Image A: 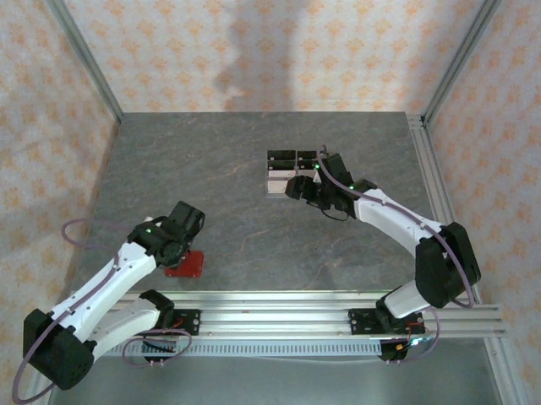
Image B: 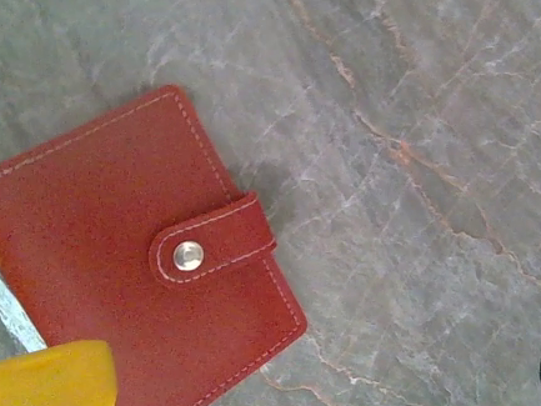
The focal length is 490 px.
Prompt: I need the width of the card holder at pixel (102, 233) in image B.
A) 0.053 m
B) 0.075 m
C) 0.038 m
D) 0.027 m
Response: B

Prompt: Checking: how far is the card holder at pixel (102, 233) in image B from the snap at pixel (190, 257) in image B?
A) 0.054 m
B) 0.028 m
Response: B

